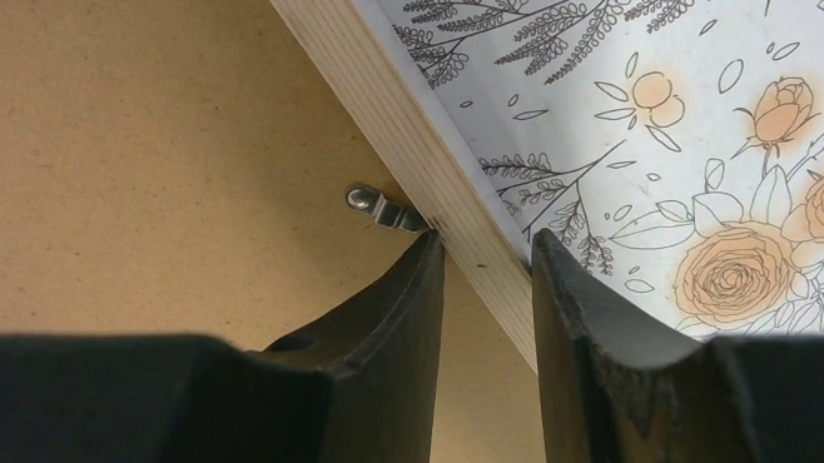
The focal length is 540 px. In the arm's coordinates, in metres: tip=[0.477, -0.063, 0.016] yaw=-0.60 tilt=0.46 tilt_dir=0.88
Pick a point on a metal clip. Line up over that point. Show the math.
Metal clip: pixel (397, 217)
Where the gripper would land: (486, 240)
Error right in the image ~ -0.025 m
Error up in the image ~ 0.006 m
Image right, in the arm's axes = (cos(yaw), sin(yaw)) = (cos(-0.60), sin(-0.60)) = (0.825, -0.565)
Image up, in the arm's axes = (-sin(yaw), cos(yaw)) = (0.565, 0.825)
Move = error right * image right + error up * image up = -0.025 * (0.825, -0.565) + 0.006 * (0.565, 0.825) = (-0.017, 0.019) m
Goal = tip + move = (0.477, -0.063) + (-0.017, 0.019) = (0.460, -0.044) m
Distance to move = sqrt((-0.017)**2 + 0.019**2) = 0.025 m
Lined up to begin with (within 0.02 m)? 0.025 >= 0.02, so no
